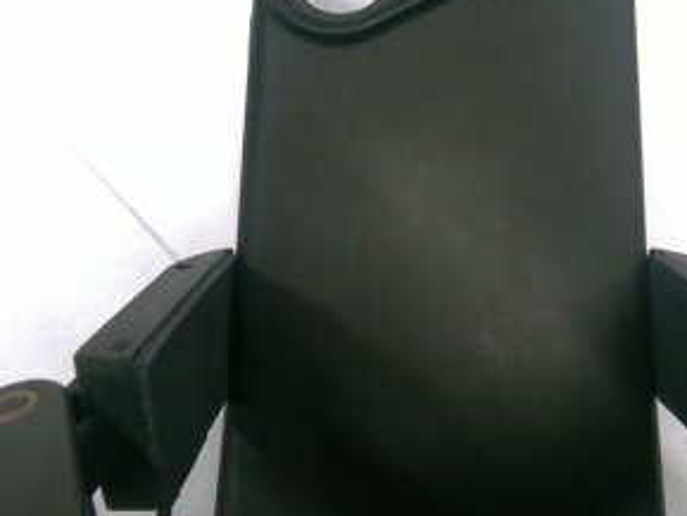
The distance from the camera to the spot at column 117, row 177 is 0.131 metres.
The spot at column 633, row 155 lies at roughly 0.082 metres from the camera.
The estimated depth of the case at column 445, row 184 from the camera is 0.082 metres.
The camera is separated from the spot at column 478, row 329 by 0.079 metres.
The scene depth at the spot at column 167, row 181 is 0.129 metres.
Seen from the camera, the spot at column 398, row 448 lies at a depth of 0.079 metres.
The straight-line distance between the spot at column 117, row 177 and the case at column 445, row 184 is 0.087 metres.
Looking through the camera, the spot at column 559, row 343 is about 0.078 metres away.
